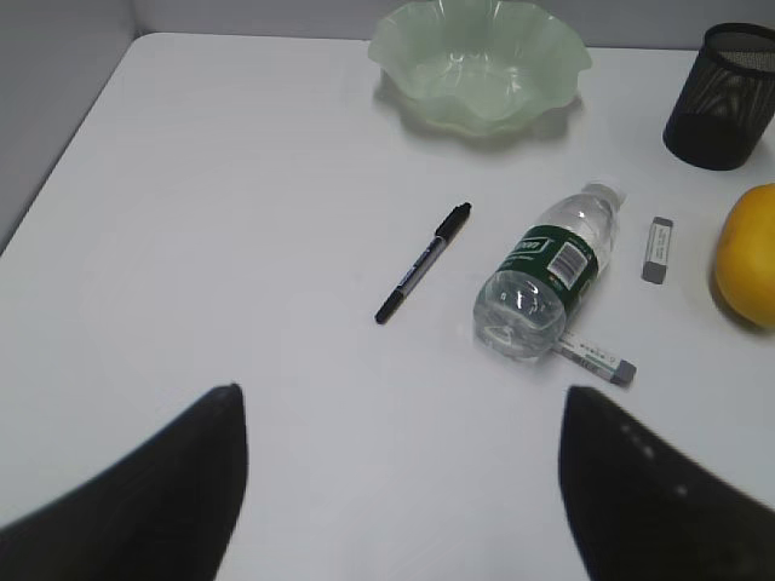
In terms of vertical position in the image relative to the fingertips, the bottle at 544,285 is further up.
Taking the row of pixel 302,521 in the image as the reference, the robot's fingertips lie above it.
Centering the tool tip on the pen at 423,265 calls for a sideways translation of 2.2 cm to the right.
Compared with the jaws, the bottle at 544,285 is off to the right.
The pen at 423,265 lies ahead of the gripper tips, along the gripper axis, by 32.4 cm.
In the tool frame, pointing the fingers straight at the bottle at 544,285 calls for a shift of 9.5 cm to the right and 6.9 cm down.
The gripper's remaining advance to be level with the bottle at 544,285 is 25.1 cm.
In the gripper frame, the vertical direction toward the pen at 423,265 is down.
